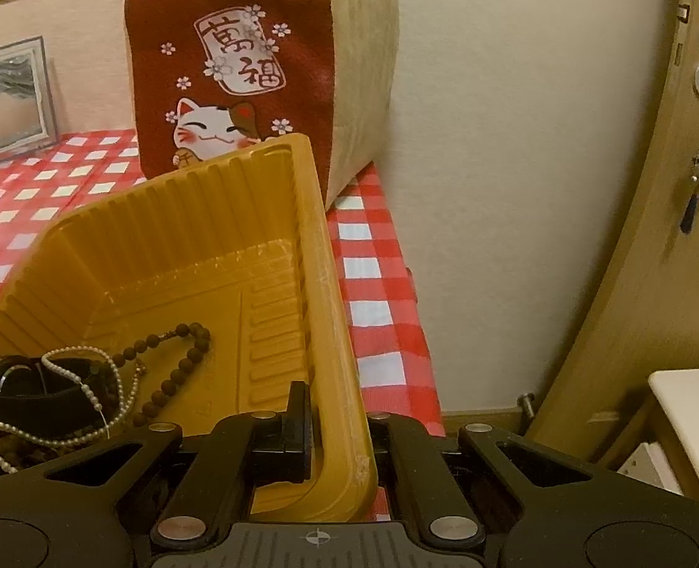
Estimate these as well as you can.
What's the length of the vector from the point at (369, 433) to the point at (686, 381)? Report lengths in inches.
Approximately 35.0 in
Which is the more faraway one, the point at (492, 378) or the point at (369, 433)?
The point at (492, 378)
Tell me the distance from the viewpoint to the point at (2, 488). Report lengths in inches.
Approximately 2.0 in
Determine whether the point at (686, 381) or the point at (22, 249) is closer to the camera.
The point at (22, 249)
